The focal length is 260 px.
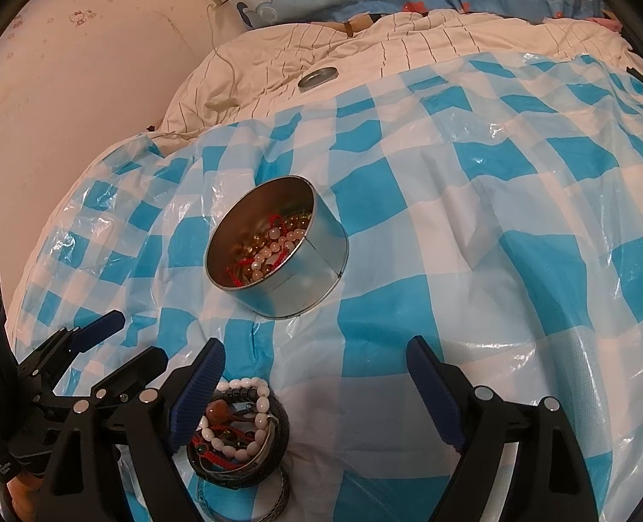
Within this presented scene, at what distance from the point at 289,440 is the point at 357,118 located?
33.4 centimetres

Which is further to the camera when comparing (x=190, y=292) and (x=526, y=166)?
(x=190, y=292)

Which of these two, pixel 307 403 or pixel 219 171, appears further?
pixel 219 171

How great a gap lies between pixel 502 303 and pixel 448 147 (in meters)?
0.125

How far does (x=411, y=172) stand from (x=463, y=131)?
0.228ft

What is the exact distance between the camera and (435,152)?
0.575 ft

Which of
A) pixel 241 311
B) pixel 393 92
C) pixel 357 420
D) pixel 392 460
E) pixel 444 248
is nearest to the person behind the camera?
pixel 392 460

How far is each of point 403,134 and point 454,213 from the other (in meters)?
0.104

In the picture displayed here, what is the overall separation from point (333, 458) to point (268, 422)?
41 mm

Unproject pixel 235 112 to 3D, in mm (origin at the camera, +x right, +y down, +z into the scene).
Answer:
(-231, -411, 616)

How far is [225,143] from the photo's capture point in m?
0.302

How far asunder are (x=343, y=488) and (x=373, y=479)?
1.6 centimetres

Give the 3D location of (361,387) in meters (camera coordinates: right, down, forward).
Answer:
(0.021, 0.066, 0.126)

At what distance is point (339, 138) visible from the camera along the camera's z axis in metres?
0.276

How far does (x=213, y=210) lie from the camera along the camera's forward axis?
0.257 m

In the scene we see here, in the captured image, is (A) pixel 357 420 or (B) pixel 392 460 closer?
(B) pixel 392 460

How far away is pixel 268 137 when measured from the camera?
13.59 inches

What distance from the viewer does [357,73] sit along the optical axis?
44.4 cm

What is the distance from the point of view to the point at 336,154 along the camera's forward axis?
24.7cm

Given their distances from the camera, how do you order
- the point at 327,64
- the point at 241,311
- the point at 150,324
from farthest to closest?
the point at 327,64, the point at 150,324, the point at 241,311

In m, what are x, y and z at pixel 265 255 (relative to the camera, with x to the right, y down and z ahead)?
(-0.045, -0.005, 0.208)

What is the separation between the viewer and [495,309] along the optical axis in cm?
11.3

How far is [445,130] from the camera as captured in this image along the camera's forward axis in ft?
0.614
